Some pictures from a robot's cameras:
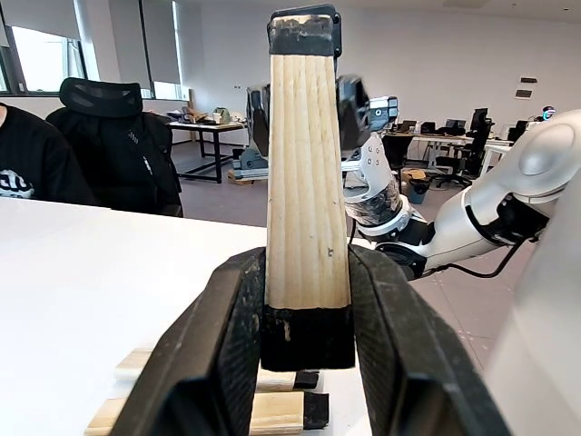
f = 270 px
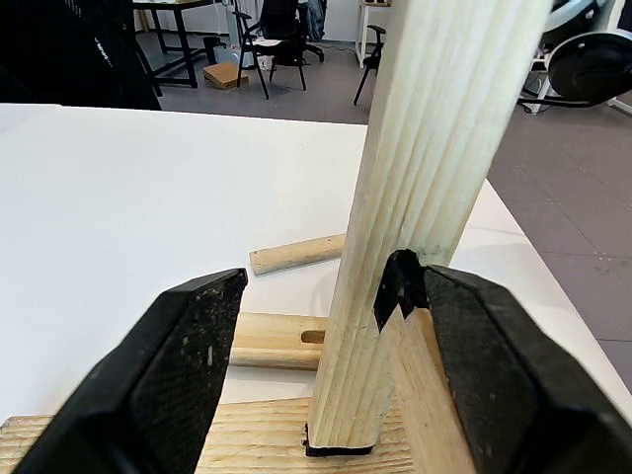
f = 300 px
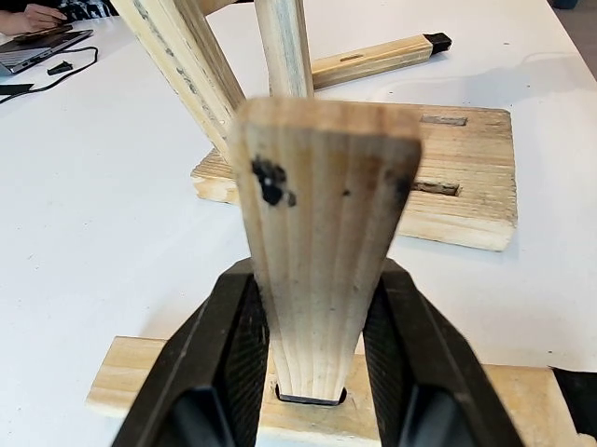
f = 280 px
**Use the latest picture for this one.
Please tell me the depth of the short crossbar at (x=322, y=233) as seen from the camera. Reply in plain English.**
Approximately 5.5 centimeters.

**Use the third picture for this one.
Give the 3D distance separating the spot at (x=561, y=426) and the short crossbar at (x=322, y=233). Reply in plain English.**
That's roughly 12.5 centimeters.

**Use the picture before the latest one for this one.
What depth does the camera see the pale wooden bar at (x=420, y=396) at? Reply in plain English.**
8.6 centimeters.

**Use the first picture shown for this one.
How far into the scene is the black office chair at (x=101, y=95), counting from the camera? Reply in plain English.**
Around 98.4 centimeters.

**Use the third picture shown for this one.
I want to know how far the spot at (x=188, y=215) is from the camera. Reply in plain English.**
The spot at (x=188, y=215) sits about 21.8 centimeters away.

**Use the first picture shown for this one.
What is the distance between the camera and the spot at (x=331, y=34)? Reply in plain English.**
12.5 centimeters from the camera.

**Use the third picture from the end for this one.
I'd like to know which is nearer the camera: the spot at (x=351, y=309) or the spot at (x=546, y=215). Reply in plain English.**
Closer: the spot at (x=351, y=309)

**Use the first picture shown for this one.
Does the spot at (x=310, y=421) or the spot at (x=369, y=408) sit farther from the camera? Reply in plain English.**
That would be the spot at (x=310, y=421).

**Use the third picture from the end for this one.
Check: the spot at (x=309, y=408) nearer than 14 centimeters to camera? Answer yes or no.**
No.

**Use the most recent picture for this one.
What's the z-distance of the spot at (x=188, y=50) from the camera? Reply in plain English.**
Roughly 14.1 centimeters.

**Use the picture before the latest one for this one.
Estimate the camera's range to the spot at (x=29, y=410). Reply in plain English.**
Roughly 17.2 centimeters.

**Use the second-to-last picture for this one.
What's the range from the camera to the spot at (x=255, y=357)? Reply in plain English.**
Approximately 19.9 centimeters.

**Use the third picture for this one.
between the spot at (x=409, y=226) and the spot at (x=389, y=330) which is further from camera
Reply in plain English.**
The spot at (x=409, y=226) is further.

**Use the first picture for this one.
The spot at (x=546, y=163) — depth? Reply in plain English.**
About 25.8 centimeters from the camera.

